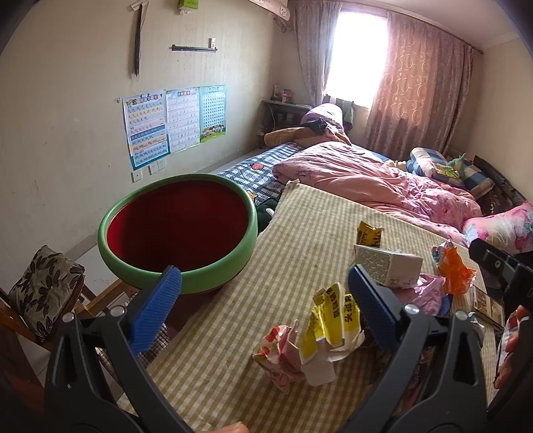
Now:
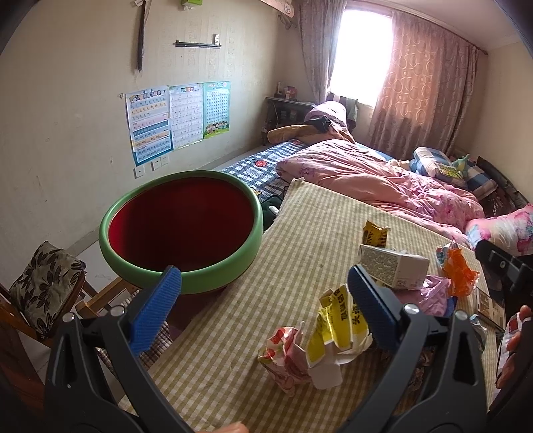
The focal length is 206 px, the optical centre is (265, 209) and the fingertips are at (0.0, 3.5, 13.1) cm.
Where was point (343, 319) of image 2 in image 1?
[336, 316]
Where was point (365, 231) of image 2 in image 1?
[359, 231]
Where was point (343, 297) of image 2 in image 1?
[335, 295]
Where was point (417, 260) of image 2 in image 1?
[409, 258]
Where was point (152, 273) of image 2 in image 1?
[152, 274]
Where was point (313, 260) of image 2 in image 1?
[308, 261]
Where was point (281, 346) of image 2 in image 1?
[275, 344]
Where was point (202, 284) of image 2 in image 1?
[199, 284]
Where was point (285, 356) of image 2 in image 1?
[279, 354]
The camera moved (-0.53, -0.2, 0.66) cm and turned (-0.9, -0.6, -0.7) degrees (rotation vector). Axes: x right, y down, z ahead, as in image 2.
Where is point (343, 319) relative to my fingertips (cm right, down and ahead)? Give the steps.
Same point in image 1: (336, 316)
Lens distortion: too large to triangulate
Depth by eye ≈ 14.8 cm
Right of the camera ≈ 6.7 cm
Down from the camera ≈ 9.4 cm
From the fingertips = (right, down, depth) − fingertips = (6.7, 9.4, 14.8) − (0.0, 3.5, 13.1) = (6.7, 5.9, 1.7) cm
Between the fingers? no
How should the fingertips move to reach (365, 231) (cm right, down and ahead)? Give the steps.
Same point in image 1: (359, 231)
Lens distortion: small
Corrected for the turn = (359, 231) rotated by (0.9, 0.6, 0.7) degrees = (361, 229)
Shift in x = 361 − 365 = -4 px, too small to triangulate
Depth by eye ≈ 30.9 cm
Right of the camera ≈ 16.6 cm
Down from the camera ≈ 3.7 cm
From the fingertips = (right, down, depth) − fingertips = (16.6, 3.7, 30.9) − (0.0, 3.5, 13.1) = (16.6, 0.2, 17.8) cm
Between the fingers? no
